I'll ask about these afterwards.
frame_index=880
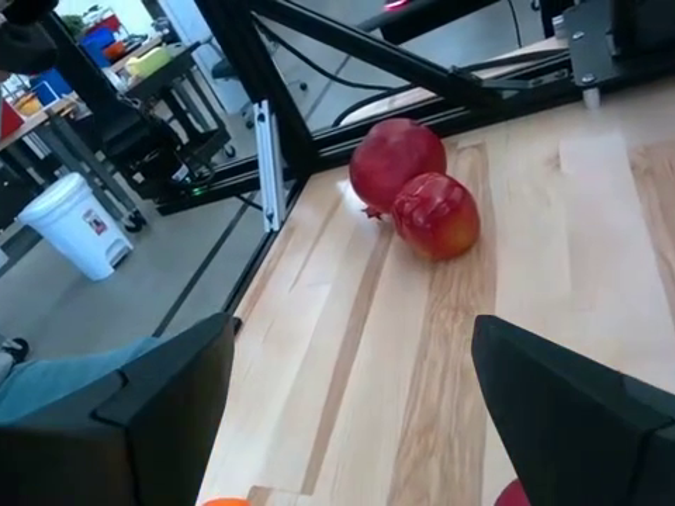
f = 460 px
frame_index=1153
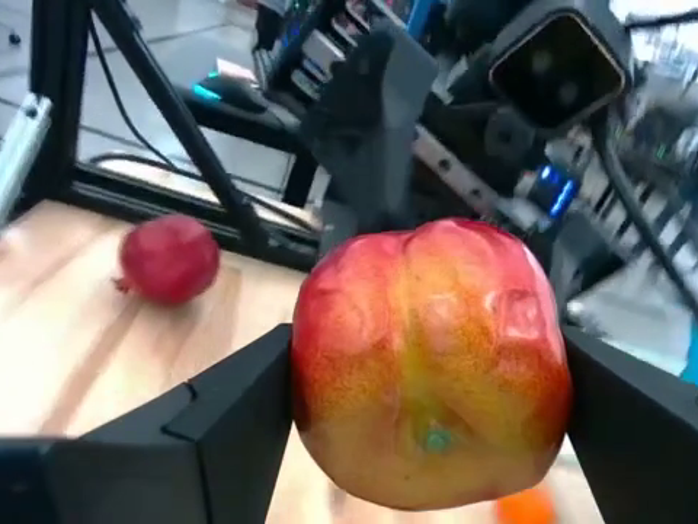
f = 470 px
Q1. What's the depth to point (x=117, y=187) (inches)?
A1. Maybe 22.1 inches.

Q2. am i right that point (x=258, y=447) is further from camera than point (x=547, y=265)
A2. nope

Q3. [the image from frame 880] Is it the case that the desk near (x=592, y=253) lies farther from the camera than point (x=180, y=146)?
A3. nope

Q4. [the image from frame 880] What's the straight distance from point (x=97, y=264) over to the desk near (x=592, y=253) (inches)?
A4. Around 121.6 inches, point to point.

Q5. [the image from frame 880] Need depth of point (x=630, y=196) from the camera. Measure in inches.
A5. Close to 12.4 inches.

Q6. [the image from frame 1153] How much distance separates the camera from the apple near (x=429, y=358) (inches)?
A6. I'd say 3.3 inches.

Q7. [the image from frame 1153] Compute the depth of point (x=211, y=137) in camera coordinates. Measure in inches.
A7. Maybe 34.0 inches.

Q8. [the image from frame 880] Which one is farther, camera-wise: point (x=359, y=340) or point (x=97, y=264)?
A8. My answer is point (x=97, y=264).

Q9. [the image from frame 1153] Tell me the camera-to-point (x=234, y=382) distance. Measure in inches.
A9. 3.0 inches.

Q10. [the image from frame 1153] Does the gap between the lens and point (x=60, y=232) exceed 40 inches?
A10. nope

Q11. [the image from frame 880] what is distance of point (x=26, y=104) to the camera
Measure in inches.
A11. Point (x=26, y=104) sits about 109.5 inches away.

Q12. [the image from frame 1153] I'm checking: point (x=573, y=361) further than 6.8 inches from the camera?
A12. nope

